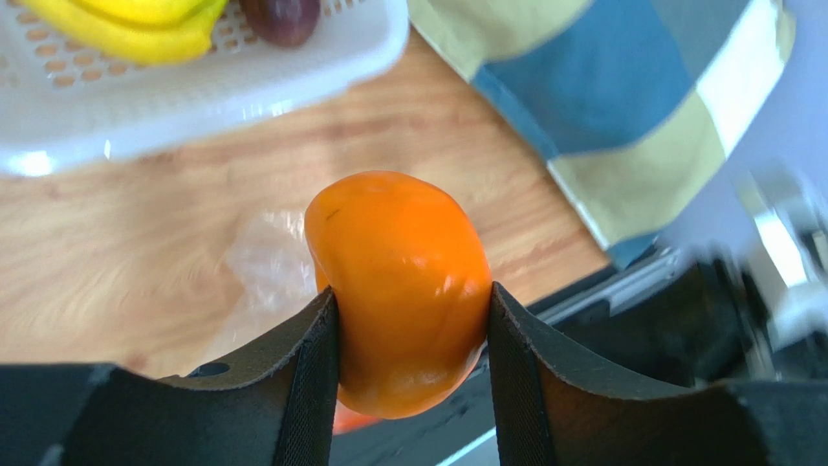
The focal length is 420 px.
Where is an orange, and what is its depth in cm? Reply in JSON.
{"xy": [403, 281], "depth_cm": 11.5}
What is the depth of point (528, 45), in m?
0.36
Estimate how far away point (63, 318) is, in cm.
30.3
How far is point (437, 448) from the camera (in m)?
0.53
